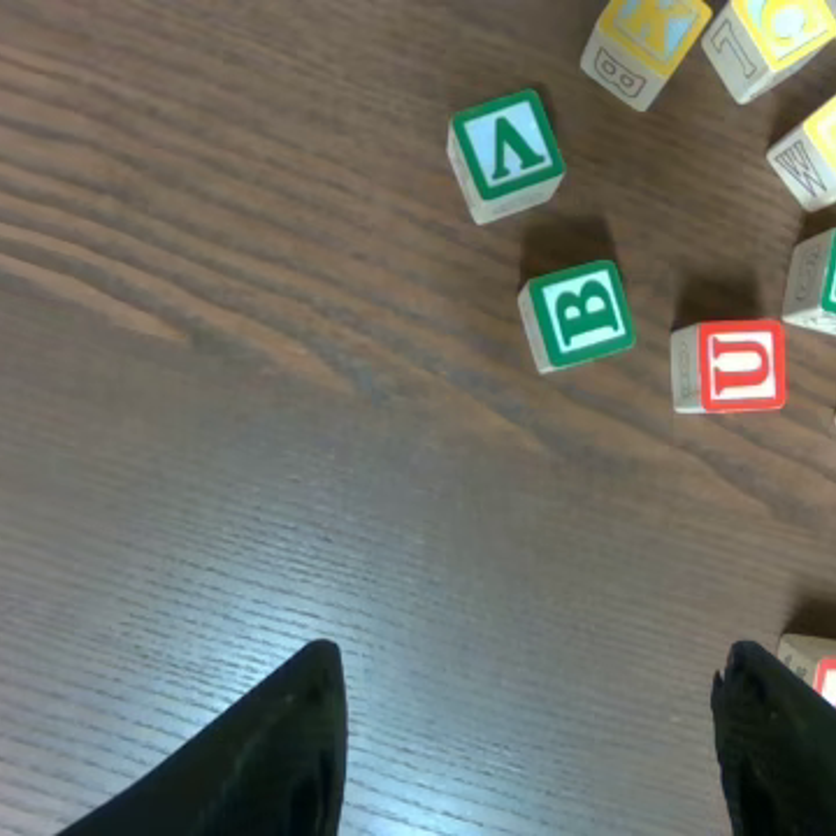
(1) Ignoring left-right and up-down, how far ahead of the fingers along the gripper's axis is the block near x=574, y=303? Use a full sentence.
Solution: Along the gripper's pointing direction, the block near x=574, y=303 lies ahead of the fingertips by 167 mm.
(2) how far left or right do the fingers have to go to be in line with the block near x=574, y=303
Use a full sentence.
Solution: To line the gripper up with the block near x=574, y=303, it needs to move 16 mm right.
